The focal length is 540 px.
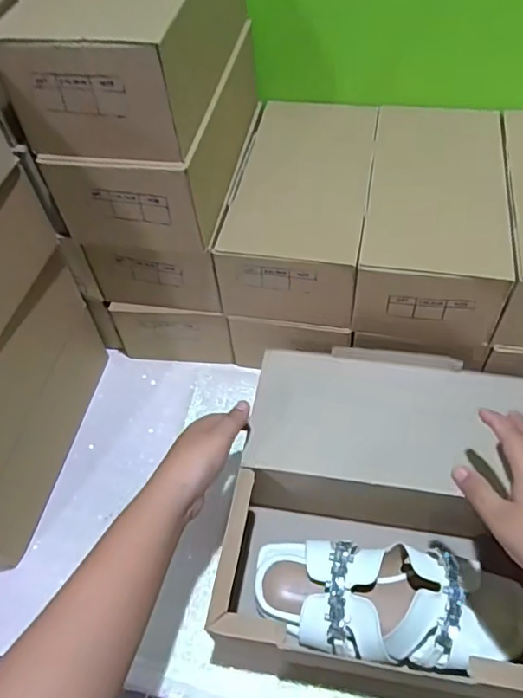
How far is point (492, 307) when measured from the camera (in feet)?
1.70

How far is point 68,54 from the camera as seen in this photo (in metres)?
0.39

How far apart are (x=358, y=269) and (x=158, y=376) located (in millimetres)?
308

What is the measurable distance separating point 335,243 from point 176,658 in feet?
1.36

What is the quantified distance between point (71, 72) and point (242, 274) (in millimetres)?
227

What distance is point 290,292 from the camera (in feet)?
1.82

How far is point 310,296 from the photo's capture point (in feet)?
1.82

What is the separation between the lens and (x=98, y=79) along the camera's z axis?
1.334 ft

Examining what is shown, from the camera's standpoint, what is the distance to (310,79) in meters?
0.64

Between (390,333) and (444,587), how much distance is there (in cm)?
25.1

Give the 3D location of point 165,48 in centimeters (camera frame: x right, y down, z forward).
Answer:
(-6.8, -21.3, 38.7)

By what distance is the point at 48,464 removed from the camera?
1.942 ft

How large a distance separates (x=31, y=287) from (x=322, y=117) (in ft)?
1.24

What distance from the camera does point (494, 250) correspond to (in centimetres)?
50.6

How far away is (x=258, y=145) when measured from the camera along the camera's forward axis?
62.8 cm

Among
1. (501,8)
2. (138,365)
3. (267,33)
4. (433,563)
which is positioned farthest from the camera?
(138,365)

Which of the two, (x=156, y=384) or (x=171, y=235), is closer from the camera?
(x=171, y=235)

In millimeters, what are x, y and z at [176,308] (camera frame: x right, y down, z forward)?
(-97, -46, 618)

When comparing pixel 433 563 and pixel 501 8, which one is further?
pixel 501 8

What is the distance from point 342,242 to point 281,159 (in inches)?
5.72

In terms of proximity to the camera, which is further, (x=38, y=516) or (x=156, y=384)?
(x=156, y=384)

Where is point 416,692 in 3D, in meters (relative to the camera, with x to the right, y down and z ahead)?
(0.133, 0.295, 0.467)

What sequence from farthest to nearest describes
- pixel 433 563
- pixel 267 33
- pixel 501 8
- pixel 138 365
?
pixel 138 365, pixel 267 33, pixel 501 8, pixel 433 563
